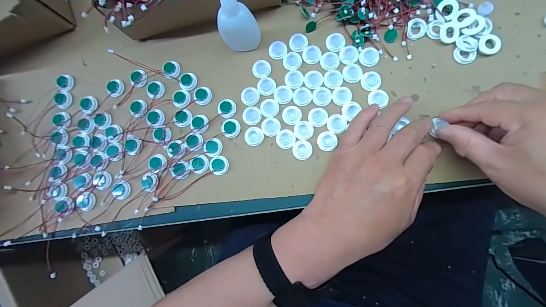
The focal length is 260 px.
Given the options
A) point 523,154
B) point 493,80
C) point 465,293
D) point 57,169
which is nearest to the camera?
point 523,154

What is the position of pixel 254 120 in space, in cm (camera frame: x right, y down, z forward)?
(-2.2, -4.0, 31.5)

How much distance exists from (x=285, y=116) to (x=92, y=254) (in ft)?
3.712

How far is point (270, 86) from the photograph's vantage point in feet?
1.039

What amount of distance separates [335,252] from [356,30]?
25.5 cm

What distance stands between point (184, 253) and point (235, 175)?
0.802 m

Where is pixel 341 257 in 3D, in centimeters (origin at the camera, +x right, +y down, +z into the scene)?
(6.6, 10.1, 25.0)

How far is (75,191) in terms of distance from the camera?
0.320 m

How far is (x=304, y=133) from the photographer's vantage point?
306mm

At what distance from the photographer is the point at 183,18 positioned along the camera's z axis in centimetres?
34.4

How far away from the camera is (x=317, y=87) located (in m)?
0.311

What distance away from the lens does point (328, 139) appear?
299 millimetres

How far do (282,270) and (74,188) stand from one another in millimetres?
274

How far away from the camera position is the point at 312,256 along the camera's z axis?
25.4 cm

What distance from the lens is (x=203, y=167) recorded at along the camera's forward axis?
30.9 centimetres

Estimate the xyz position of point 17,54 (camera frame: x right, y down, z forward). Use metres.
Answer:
(-0.335, -0.129, 0.339)

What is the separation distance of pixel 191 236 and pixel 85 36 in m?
0.787

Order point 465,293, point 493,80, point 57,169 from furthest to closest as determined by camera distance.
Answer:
point 465,293, point 57,169, point 493,80

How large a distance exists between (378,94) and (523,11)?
19.0 centimetres

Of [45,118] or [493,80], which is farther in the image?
[45,118]

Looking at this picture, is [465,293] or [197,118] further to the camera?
[465,293]

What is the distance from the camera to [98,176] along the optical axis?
1.050 feet

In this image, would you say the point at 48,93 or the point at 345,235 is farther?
the point at 48,93
